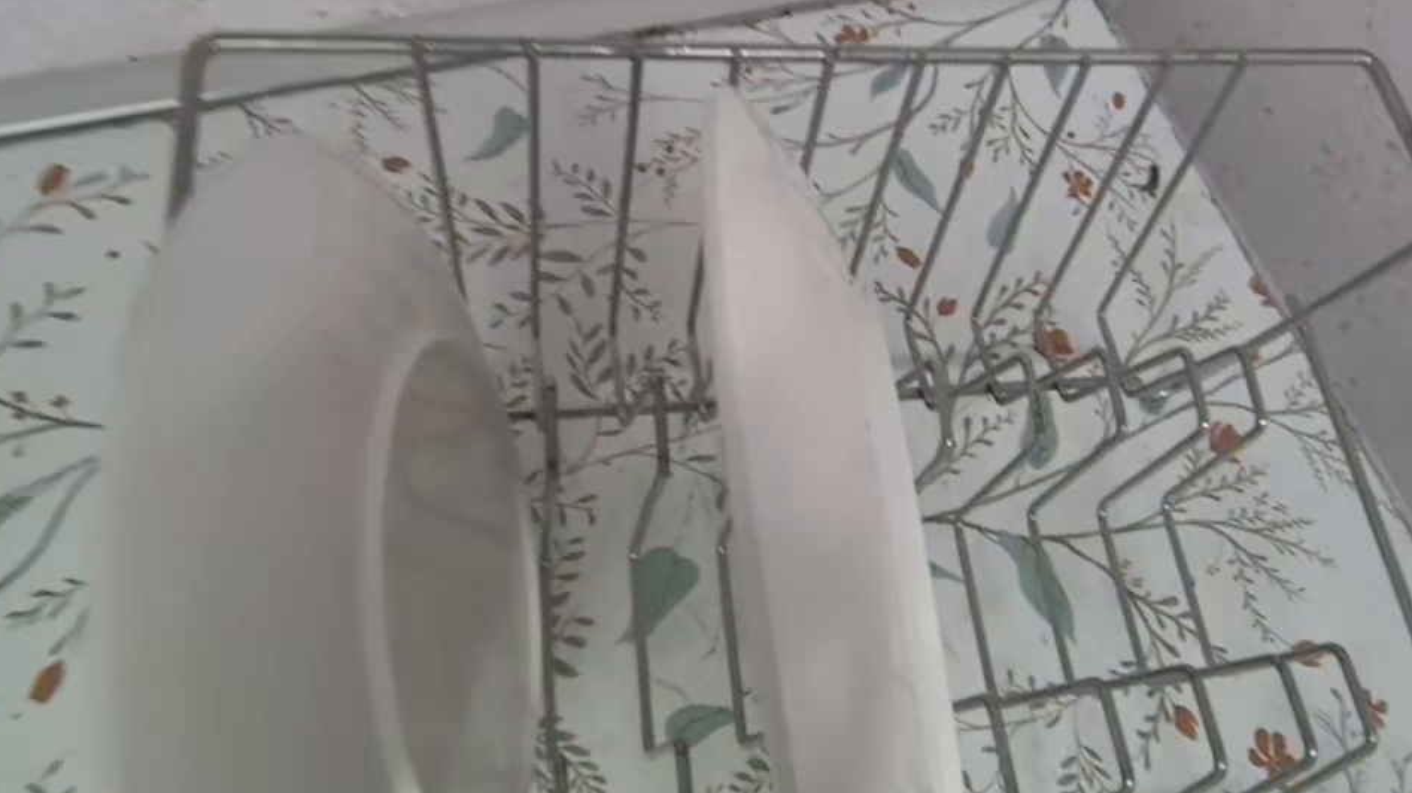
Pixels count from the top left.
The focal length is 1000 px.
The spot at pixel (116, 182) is 0.00 m above the table.
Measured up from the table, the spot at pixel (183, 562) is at 0.17 m.
